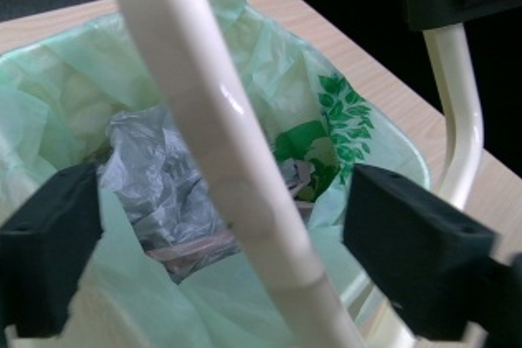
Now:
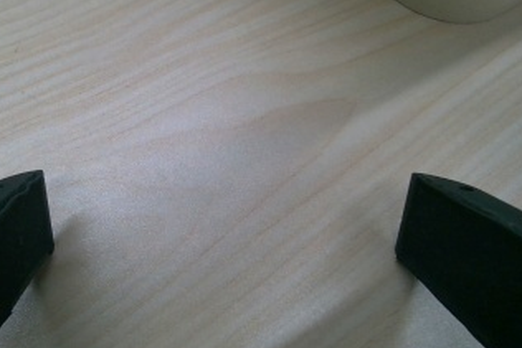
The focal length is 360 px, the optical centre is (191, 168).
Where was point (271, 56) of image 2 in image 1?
out of view
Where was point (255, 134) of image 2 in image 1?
out of view
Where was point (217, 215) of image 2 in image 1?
out of view
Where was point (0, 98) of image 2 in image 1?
out of view
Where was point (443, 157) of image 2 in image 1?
out of view
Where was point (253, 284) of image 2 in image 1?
out of view
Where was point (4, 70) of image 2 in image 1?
out of view
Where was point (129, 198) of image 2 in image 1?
out of view
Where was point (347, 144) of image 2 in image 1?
out of view
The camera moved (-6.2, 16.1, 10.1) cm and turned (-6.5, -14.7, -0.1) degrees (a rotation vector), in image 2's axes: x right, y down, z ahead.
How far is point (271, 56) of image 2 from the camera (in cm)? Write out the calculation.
Same point in image 1: out of view, so can't triangulate
Estimated depth ≈ 12.6 cm
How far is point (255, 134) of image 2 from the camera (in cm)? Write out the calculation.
Same point in image 1: out of view, so can't triangulate
Estimated depth ≈ 11.3 cm
